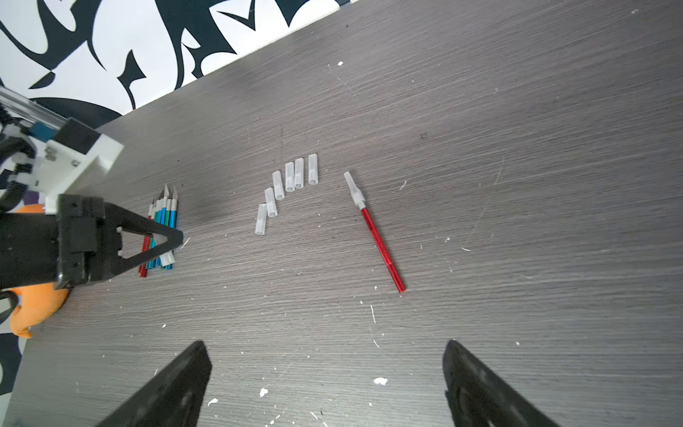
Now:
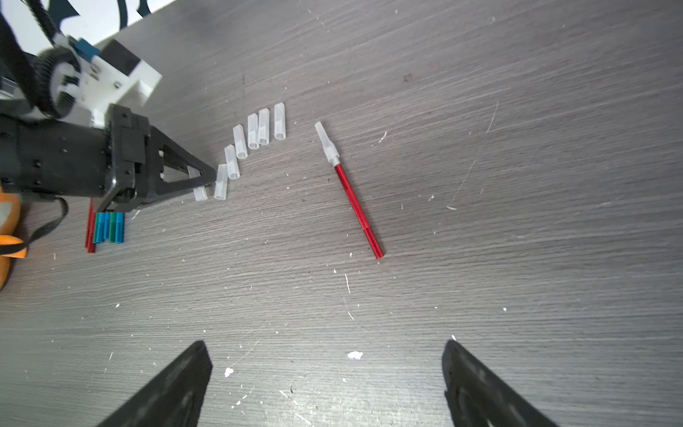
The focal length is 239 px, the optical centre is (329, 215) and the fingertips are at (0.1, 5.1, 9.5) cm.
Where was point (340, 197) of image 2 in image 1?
[366, 236]
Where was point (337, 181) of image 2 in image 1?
[363, 222]
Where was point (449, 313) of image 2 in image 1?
[466, 345]
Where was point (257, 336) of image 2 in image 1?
[290, 359]
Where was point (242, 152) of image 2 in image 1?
[280, 194]
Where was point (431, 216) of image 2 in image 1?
[447, 256]
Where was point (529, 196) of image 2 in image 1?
[535, 241]
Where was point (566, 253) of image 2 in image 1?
[571, 294]
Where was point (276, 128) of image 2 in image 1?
[310, 175]
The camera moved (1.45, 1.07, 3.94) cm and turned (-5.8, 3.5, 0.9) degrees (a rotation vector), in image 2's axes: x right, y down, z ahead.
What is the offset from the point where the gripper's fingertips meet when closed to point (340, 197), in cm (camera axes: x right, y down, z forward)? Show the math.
In image 1: (366, 236)
Lens distortion: small, but non-square pixels can throw off triangulation
Depth ~ 24.2 cm
Right of the camera = (x - centre x) * depth / focal length = (340 - 329) * 24.2 / 239 = 1.1 cm
Down from the camera = (y - centre y) * depth / focal length = (197 - 215) * 24.2 / 239 = -1.8 cm
Offset = (right, down, depth) - fingertips = (1.1, -1.8, 24.2) - (0.1, 5.1, 9.5) = (1.0, -6.9, 14.7) cm
Between the fingers? no
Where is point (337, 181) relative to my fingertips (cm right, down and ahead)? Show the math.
In image 1: (363, 222)
Lens distortion: small, but non-square pixels can throw off triangulation
Depth ~ 24.7 cm
Right of the camera ~ 0.8 cm
Down from the camera ~ -3.2 cm
Offset = (right, down, depth) - fingertips = (0.8, -3.2, 24.7) - (0.1, 5.1, 9.5) = (0.7, -8.3, 15.2) cm
Between the fingers? no
